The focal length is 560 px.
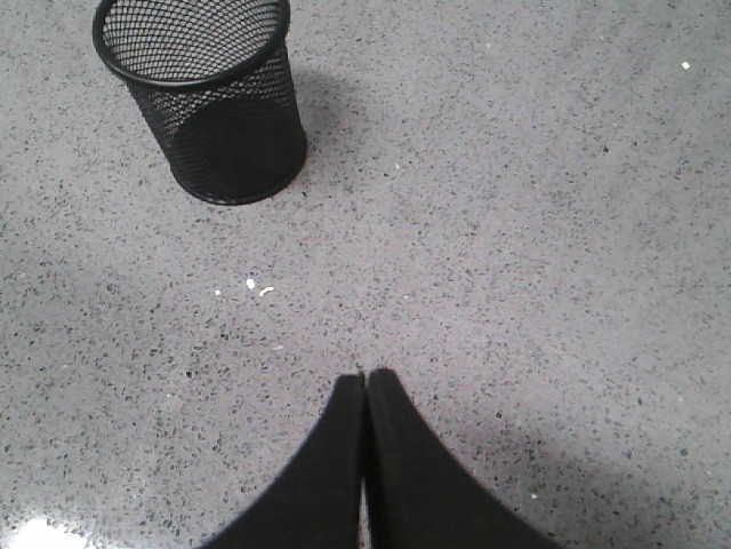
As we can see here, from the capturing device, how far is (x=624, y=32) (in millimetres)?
388

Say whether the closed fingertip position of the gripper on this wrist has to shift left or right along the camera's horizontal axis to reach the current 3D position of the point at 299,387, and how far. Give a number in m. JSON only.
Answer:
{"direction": "left", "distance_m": 0.035}

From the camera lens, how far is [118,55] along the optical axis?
266mm

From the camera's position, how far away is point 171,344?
28.4 centimetres

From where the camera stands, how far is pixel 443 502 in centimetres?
6.9

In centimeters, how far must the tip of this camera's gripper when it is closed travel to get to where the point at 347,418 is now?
2.6

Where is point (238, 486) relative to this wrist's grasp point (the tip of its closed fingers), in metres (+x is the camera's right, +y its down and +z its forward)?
(-0.060, 0.068, 0.135)

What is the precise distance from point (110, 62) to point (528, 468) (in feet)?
0.85

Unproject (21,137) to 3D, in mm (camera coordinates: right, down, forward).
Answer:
(-215, -77, 348)

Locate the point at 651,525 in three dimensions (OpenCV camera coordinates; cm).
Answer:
(12.1, 11.3, 24.3)

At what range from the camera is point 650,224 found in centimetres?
31.4

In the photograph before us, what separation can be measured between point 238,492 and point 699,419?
0.21 meters

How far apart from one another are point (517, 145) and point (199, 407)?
0.23m

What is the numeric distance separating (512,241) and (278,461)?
0.548ft

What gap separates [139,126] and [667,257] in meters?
0.32

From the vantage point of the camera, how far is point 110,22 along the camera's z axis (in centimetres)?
26.2

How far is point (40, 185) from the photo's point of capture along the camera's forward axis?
0.33 m

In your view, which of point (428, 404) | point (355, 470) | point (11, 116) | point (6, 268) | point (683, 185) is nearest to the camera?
point (355, 470)

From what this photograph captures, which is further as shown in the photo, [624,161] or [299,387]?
[624,161]

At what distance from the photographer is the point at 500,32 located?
0.39m

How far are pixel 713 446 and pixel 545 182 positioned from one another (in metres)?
0.16

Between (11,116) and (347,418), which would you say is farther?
(11,116)

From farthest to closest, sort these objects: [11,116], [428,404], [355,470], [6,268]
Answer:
[11,116]
[6,268]
[428,404]
[355,470]

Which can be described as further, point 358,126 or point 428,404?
point 358,126

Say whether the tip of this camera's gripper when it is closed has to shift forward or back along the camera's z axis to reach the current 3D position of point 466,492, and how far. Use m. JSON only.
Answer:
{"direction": "back", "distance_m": 0.046}

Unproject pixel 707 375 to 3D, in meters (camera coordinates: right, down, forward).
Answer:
(0.163, 0.055, 0.273)

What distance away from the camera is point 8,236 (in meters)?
0.31
